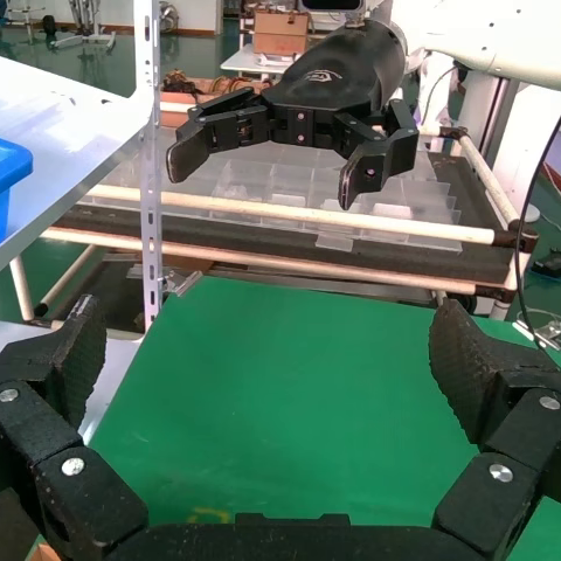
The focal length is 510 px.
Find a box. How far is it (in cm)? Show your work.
Pixel: (281, 28)
Edge pixels: (255, 31), (306, 34)
Size in pixels = √((306 - 255)² + (34 - 31)²) = 51 px
Actual size ≈ 26.7 cm
Distance = focal length · actual size / size in pixels = 510 · 26.7 / 51 = 267.0 cm
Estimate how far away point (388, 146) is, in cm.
26.3
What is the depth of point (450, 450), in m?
0.543
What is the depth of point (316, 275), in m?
0.907
